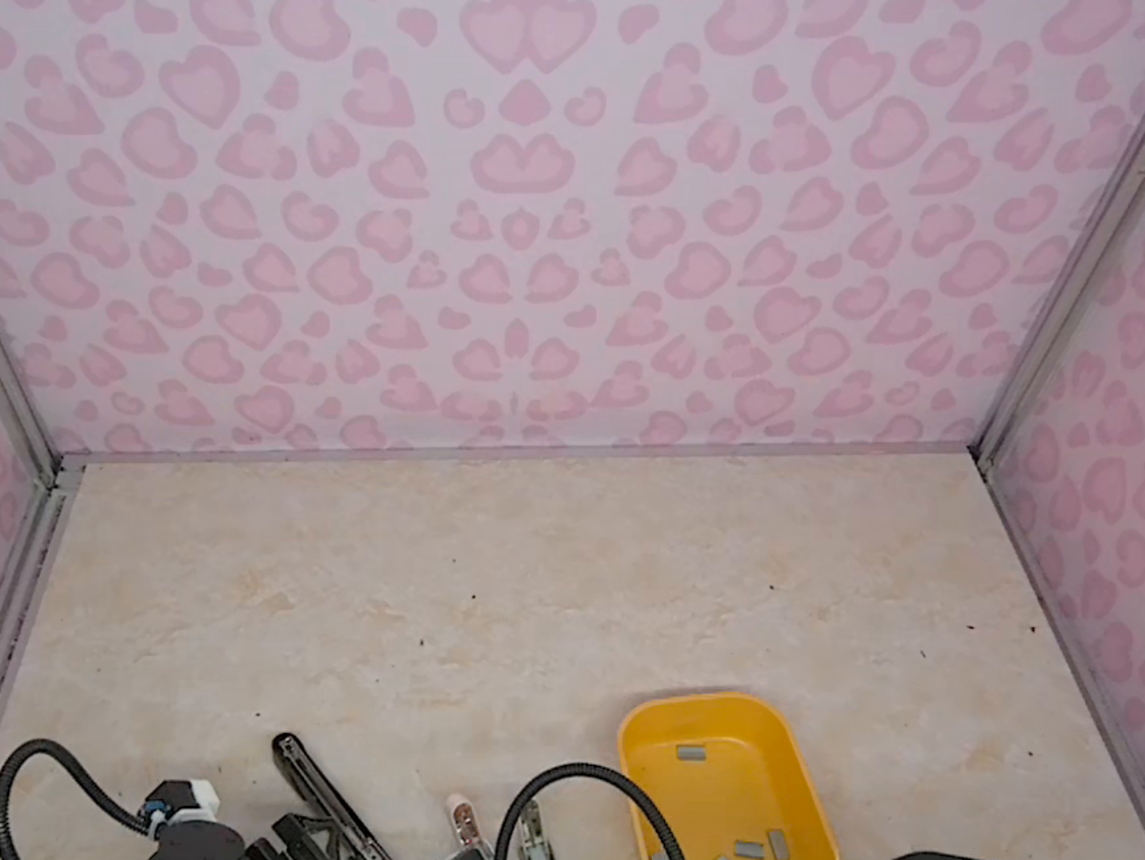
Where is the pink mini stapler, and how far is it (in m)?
(459, 809), 0.869 m
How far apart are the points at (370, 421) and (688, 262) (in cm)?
42.2
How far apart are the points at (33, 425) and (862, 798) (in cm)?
101.7
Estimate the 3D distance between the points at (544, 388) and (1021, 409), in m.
0.581
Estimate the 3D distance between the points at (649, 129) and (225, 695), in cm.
70.7
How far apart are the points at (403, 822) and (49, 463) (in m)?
0.666
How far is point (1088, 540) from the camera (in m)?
1.100
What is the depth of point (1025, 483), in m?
1.222
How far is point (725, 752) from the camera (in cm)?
97.3
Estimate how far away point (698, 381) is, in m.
1.191
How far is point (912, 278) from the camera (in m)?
1.086
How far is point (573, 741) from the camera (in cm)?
98.5
